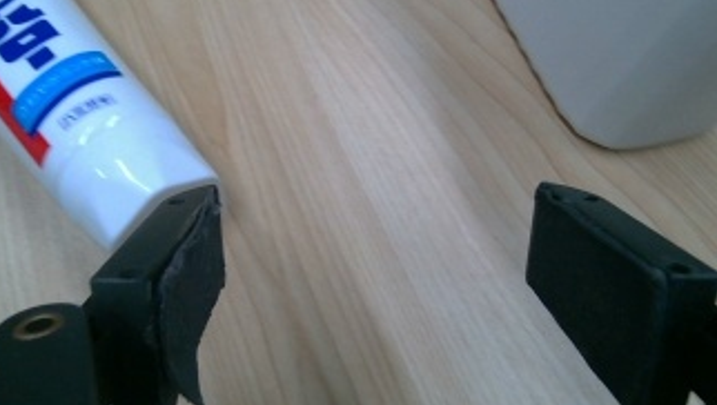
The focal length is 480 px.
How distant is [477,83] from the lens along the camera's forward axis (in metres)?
0.193

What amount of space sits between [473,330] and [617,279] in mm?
81

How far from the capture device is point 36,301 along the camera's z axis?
13.8 cm

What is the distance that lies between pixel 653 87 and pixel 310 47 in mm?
120

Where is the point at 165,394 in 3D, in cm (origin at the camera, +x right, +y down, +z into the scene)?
(-2.7, 2.7, 6.8)

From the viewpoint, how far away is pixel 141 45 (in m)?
0.183

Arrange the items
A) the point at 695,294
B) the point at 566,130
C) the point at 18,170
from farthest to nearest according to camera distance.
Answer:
the point at 566,130 > the point at 18,170 > the point at 695,294

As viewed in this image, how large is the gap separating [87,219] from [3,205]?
0.048 metres

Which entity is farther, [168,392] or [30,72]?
[30,72]

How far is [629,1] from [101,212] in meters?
0.162

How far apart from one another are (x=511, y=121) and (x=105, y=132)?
14.1cm

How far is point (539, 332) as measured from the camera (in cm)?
15.4

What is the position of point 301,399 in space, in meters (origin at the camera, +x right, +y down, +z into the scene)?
(-0.016, 0.055, 0.138)

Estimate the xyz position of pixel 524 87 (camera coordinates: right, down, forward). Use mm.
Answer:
(67, -46, 196)

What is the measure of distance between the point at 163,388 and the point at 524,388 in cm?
11.3

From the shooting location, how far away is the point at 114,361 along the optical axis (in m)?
0.065

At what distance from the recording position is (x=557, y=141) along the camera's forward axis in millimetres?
186

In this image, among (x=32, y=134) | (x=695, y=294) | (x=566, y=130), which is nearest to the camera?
(x=695, y=294)

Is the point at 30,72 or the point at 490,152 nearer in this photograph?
the point at 30,72

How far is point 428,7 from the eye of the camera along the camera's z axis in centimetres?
20.9

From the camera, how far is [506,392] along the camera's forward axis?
0.477 feet

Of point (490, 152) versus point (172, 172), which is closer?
point (172, 172)

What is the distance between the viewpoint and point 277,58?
187 millimetres
